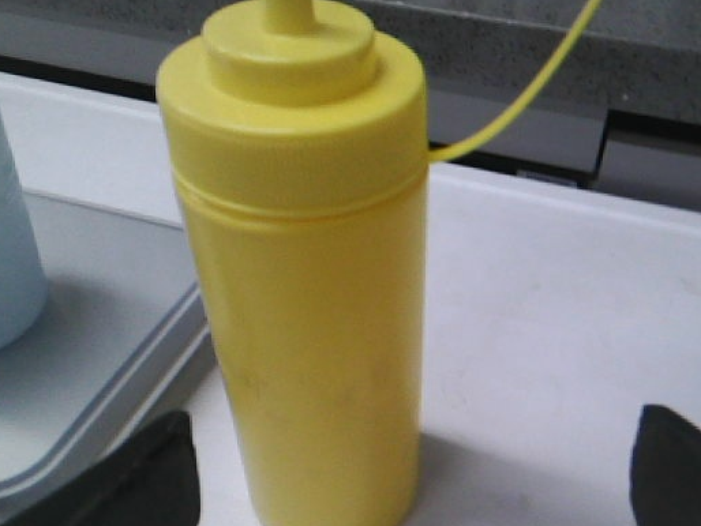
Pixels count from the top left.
Query: Counting pixel rows from the top of the image, which of the cup or the bottle seen at (292, 104) has the higher row index?
Options: the cup | the bottle
Result: the cup
Query: If the bottle seen at (292, 104) were exchanged with the cup, would the bottle seen at (292, 104) have to travel rightward in the camera's view?
Options: no | yes
Result: no
Query: Would you agree or disagree with calling it a mistake to say the cup is right of the gripper from the camera's view?
Options: agree | disagree
Result: agree
Query: Of the bottle seen at (292, 104) and the cup, is the cup the one that isn't nearer the camera?
Options: no | yes
Result: yes
Query: If the camera were focused on the bottle seen at (292, 104), would switching to the cup mean focusing nearer?
Options: yes | no
Result: no
